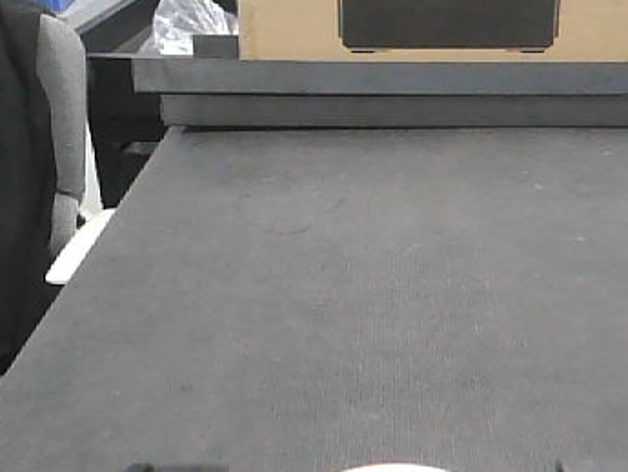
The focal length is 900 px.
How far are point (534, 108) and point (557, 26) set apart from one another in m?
0.089

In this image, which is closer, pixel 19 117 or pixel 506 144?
pixel 506 144

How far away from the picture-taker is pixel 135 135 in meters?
1.431

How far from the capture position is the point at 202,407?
56.5cm

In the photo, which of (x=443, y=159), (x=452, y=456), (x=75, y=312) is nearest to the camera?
(x=452, y=456)

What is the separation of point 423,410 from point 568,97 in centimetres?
53.0

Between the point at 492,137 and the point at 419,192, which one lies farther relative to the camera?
the point at 492,137

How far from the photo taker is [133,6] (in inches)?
63.59

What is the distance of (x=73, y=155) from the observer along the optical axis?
3.863 feet

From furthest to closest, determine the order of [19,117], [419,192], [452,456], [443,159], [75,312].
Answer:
1. [19,117]
2. [443,159]
3. [419,192]
4. [75,312]
5. [452,456]

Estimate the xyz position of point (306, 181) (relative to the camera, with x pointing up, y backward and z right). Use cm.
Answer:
(5.3, -88.2, -0.7)

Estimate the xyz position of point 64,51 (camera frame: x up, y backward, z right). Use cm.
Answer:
(22.6, -114.7, -30.6)

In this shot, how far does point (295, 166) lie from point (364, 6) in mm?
191

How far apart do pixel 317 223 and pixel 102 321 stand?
21.9cm

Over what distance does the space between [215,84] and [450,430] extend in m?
0.555

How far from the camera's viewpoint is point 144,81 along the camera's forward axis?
976 mm

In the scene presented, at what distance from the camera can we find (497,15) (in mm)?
954

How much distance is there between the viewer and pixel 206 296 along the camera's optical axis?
68.8cm

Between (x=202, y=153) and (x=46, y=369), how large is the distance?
0.393m

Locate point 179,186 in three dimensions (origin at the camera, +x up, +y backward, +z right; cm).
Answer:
(4.8, -88.8, -13.0)

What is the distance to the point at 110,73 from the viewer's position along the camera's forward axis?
1.342m

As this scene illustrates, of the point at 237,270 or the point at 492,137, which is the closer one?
the point at 237,270

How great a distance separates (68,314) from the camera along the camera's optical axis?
26.60 inches
